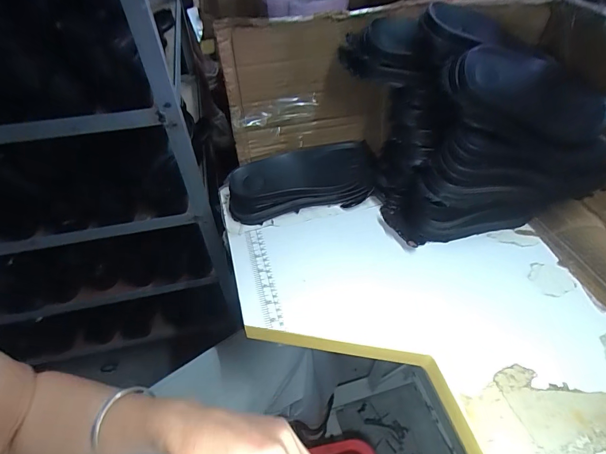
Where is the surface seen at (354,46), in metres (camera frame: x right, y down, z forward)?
(0.072, -0.251, 0.489)

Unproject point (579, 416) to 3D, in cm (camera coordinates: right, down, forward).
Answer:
(29.0, 19.9, 37.0)

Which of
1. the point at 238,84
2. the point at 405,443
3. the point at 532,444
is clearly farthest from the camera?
the point at 405,443

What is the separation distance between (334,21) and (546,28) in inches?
12.57

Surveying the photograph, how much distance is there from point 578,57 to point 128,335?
121.2 centimetres

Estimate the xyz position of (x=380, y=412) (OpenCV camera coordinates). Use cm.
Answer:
(23.9, 57.6, 109.3)

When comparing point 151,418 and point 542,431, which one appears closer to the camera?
point 151,418

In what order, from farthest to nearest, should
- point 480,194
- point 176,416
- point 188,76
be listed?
point 188,76
point 480,194
point 176,416

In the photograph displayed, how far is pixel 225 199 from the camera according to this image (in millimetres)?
598

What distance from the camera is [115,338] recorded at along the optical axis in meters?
1.035

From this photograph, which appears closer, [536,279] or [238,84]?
[536,279]

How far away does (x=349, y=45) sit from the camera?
1.605 ft

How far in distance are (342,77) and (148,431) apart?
0.478m

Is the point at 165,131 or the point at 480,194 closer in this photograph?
the point at 480,194

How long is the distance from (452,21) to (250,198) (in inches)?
14.76

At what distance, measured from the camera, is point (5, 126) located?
1.848 ft

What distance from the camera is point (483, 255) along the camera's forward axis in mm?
514

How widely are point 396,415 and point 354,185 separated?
84.5 cm

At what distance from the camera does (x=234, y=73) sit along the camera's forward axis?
541 millimetres

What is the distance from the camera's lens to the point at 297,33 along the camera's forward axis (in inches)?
20.17

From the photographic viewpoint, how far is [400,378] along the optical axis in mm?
1039

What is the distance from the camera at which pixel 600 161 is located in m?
0.489

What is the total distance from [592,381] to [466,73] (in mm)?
381
